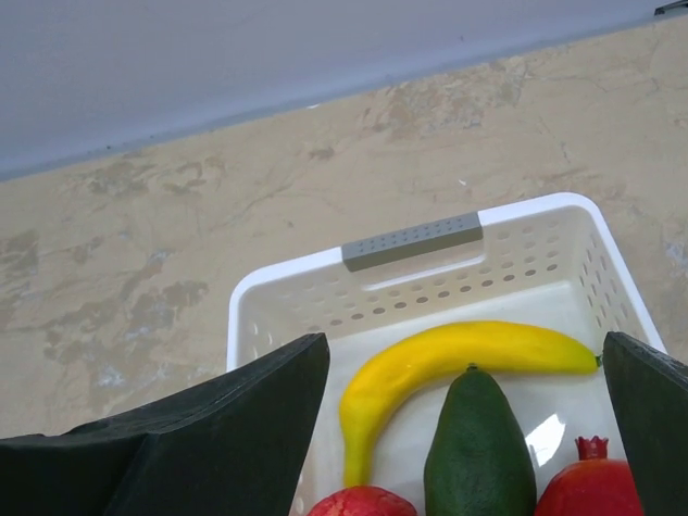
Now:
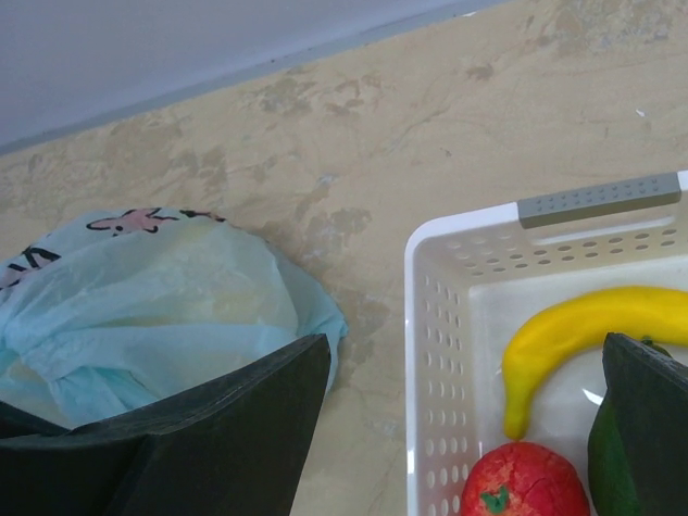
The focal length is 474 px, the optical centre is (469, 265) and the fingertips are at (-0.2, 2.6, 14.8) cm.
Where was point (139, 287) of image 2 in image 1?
out of view
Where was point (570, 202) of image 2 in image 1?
[388, 242]
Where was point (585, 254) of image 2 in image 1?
[416, 300]
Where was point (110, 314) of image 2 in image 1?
out of view
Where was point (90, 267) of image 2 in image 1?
out of view
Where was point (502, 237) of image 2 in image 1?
[331, 283]
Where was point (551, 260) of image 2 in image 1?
[385, 307]
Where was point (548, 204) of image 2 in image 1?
[369, 246]
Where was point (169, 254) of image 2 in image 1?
out of view
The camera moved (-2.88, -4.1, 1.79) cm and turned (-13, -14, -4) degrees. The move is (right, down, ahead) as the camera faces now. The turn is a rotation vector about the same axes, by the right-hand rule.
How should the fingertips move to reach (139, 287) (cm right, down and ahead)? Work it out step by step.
Same point in image 1: out of view, so can't triangulate
Depth: about 27.0 cm
Right of the camera: about -19.1 cm
Down from the camera: about 1.3 cm
From the fingertips = (right, down, depth) - fingertips = (-19.1, 1.3, 27.0) - (-0.2, 2.6, 14.8) = (-18.9, -1.3, 12.2) cm
Would the fingertips close on that exact spot? no
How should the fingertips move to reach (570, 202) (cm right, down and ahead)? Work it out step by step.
Same point in image 1: (388, 242)
Lens distortion: small
Without the rotation = (388, 242) rotated by (13, 14, 4) degrees = (510, 130)
Shift in y = 130 - 202 = -72 px
Pixels from centre = 130 - 265 = -135 px
Depth = (focal length * move down - pixels from centre * move ahead) / shift = (474 * (-4.1) - (-135) * 1.79) / (-72) = (-1943.4 - (-241.65)) / (-72) = -1701.75 / (-72) = 23.6 cm
Right of the camera = (x - centre x) * depth / focal length = (570 - 469) * 23.6 / 474 = 5.0 cm
Down from the camera = (y - centre y) * depth / focal length = (202 - 265) * 23.6 / 474 = -3.1 cm
From the fingertips = (right, down, depth) - fingertips = (5.0, -3.1, 23.6) - (-0.2, 2.6, 14.8) = (5.2, -5.7, 8.8) cm
Would the fingertips close on that exact spot? no
